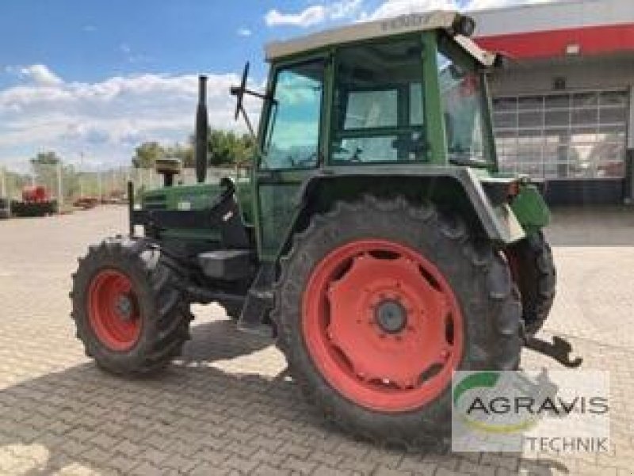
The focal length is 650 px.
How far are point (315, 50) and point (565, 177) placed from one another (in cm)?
1798

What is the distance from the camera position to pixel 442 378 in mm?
3693

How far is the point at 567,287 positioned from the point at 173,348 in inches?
242

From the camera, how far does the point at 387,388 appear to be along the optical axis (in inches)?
157

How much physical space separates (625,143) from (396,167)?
60.5 ft

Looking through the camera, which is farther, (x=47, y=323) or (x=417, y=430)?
(x=47, y=323)

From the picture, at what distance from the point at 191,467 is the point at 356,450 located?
95 cm

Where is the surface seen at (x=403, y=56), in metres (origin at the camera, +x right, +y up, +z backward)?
(0.53, 1.11, -3.98)

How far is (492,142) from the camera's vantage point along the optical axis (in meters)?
5.10

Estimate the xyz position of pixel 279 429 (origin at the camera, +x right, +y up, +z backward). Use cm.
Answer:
(-24, -122, -415)

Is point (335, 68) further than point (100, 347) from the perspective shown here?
No

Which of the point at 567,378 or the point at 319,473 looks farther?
the point at 567,378

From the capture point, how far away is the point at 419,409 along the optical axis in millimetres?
3691

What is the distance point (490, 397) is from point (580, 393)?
4.22 ft

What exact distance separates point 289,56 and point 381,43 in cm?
71

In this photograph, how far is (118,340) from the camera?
518 centimetres

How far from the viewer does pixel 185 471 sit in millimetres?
3592

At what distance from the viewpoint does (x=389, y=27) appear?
12.7 ft

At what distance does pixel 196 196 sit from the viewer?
5.55 m

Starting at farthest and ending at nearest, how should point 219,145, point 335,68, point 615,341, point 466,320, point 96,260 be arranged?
point 219,145
point 615,341
point 96,260
point 335,68
point 466,320

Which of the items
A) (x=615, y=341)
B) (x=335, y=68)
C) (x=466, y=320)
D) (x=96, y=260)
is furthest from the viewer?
(x=615, y=341)

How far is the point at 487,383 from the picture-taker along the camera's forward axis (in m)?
3.62

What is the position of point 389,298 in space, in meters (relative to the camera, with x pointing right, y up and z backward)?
(0.44, -0.37, -3.97)
